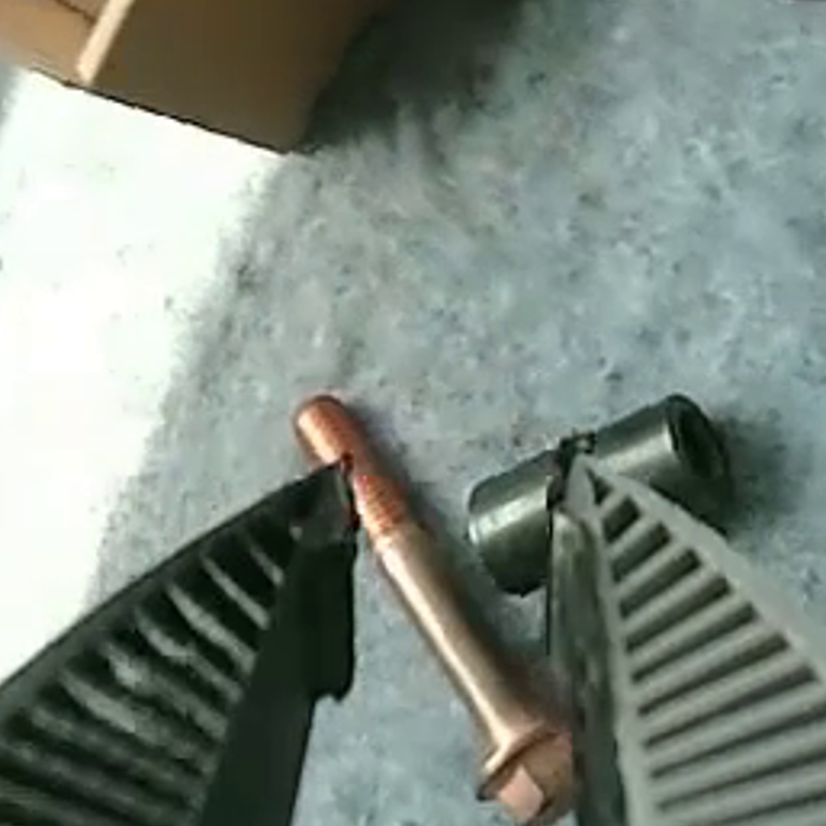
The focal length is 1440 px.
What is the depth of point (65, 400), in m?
0.278
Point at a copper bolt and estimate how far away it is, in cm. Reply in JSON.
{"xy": [525, 769], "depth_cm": 20.0}
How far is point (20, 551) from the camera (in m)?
0.279
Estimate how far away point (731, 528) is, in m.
0.205
